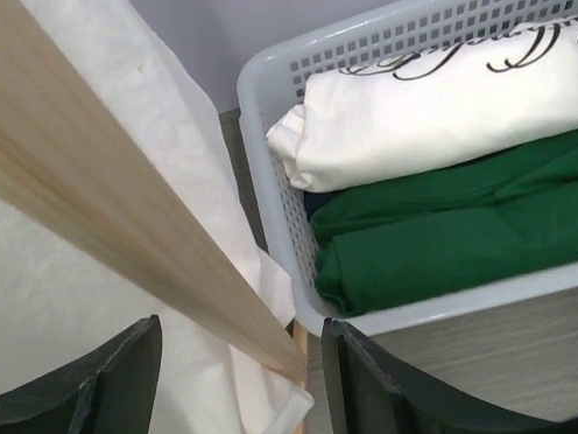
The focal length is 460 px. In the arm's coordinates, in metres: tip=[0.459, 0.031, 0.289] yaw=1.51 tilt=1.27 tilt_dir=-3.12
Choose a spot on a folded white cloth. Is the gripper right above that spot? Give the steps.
Folded white cloth: pixel (436, 104)
Where the gripper would land: (310, 399)
Gap right in the image ≈ 0.106 m
Gap up in the image ≈ 0.211 m
Image right, in the arm's axes = (cos(yaw), sin(yaw)) = (cos(1.51), sin(1.51)) = (0.061, 0.998)
Image up, in the arm's axes = (-sin(yaw), cos(yaw)) = (-0.998, 0.061)
Move = gap right · image right + gap up · image up = 0.106 · (0.061, 0.998) + 0.211 · (-0.998, 0.061) = (-0.204, 0.119) m
Target = tip + move = (0.459, 0.031) + (-0.204, 0.119) = (0.255, 0.150) m
Distance to move = √((-0.204)² + 0.119²) = 0.236 m
Lined up (within 0.02 m)? 0.236 ≥ 0.02, so no
